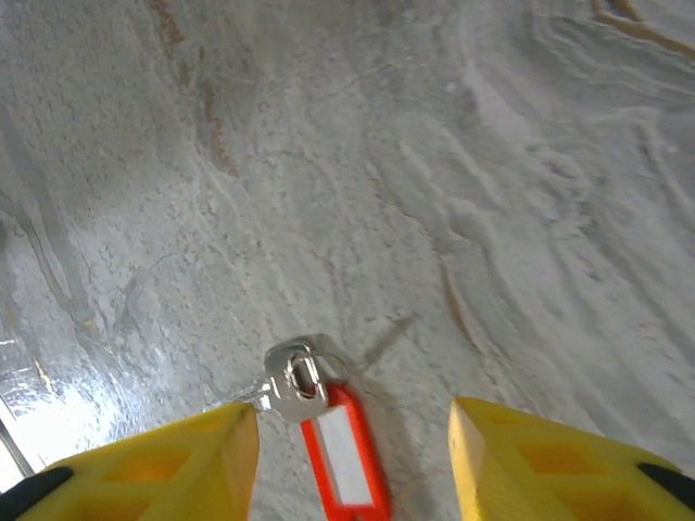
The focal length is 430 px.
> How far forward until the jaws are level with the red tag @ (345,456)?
0.022 meters
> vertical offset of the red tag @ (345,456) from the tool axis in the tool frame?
0.038 meters down
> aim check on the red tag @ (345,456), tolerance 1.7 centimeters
no
